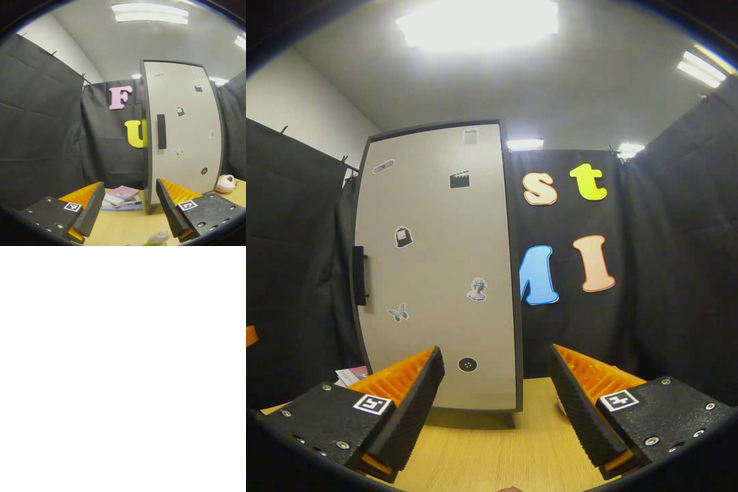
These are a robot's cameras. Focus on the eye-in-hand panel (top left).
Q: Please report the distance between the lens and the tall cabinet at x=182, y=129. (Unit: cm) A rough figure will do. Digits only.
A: 41
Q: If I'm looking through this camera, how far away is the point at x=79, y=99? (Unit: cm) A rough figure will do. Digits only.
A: 120
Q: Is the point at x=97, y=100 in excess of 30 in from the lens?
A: Yes
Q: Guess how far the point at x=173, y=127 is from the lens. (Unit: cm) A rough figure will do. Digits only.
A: 42
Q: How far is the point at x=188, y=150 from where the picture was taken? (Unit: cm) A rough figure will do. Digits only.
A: 39
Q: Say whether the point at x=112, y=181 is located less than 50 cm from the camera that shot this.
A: No
